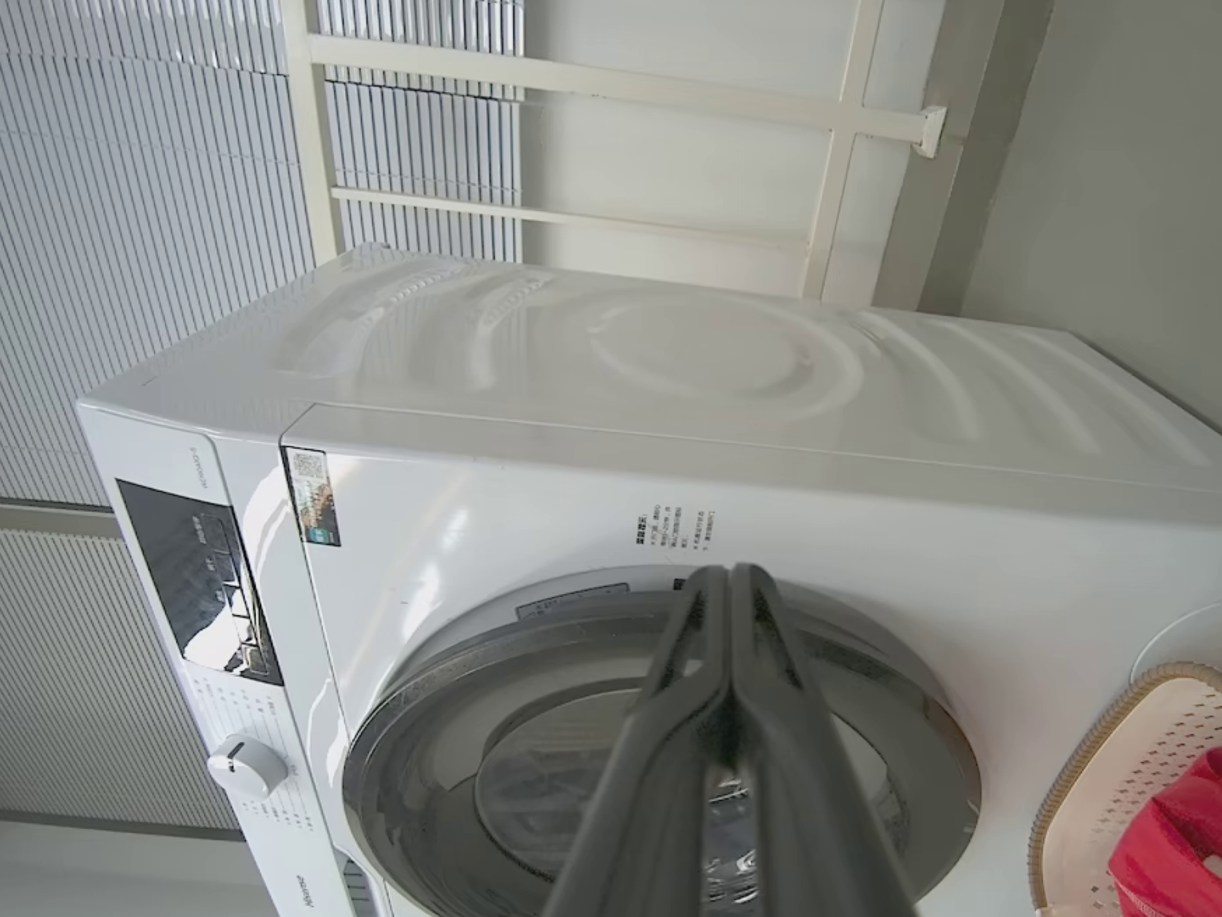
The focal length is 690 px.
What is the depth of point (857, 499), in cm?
41.8
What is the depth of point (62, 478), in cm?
144.8
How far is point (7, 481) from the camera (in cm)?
144.7
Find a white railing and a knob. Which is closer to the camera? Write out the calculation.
White railing: pixel (842, 116), depth ≈ 107.4 cm
Knob: pixel (245, 766), depth ≈ 53.8 cm
Depths: 53.8 < 107.4
Closer: knob
